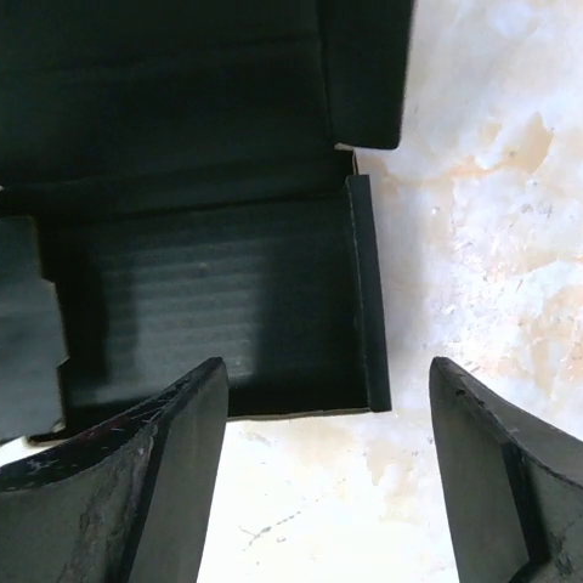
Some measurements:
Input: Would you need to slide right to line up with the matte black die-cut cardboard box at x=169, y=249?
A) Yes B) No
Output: B) No
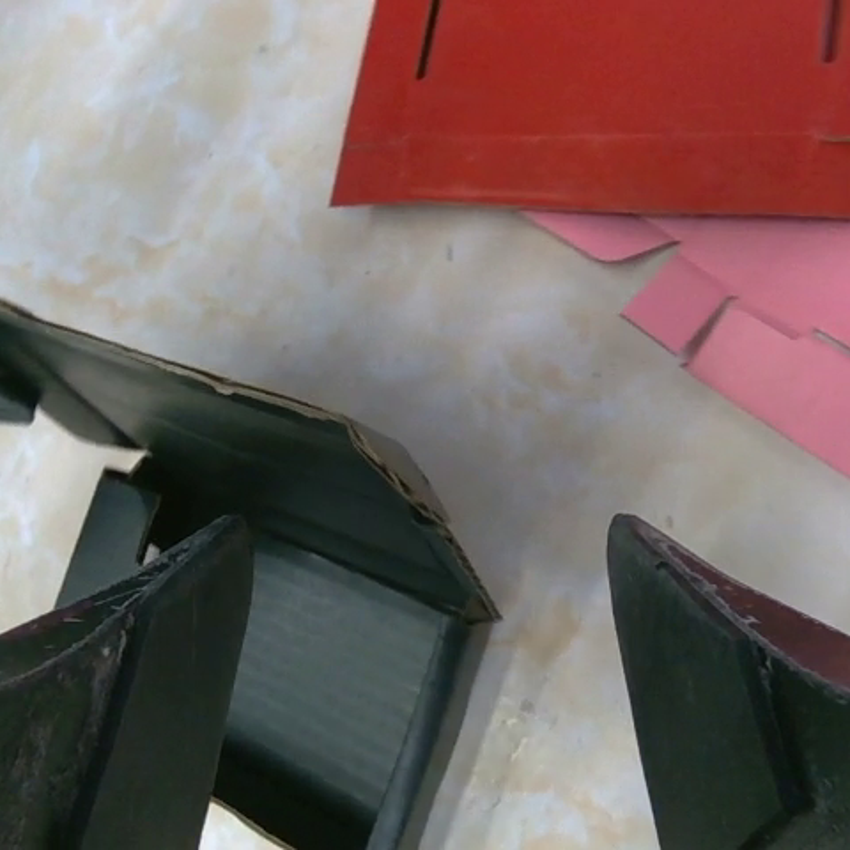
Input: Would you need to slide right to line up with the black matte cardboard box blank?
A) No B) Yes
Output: A) No
